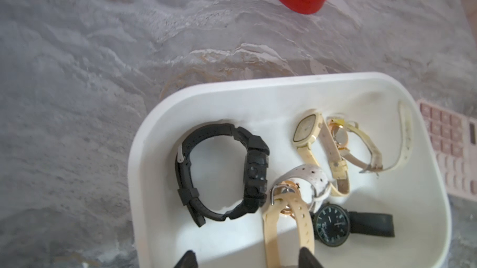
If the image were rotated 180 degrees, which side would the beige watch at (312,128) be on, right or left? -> Left.
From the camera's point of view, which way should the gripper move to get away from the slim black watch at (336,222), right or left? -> Left.
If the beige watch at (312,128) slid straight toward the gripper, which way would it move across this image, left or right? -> Left.
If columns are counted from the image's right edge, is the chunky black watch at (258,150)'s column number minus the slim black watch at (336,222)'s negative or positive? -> Positive.
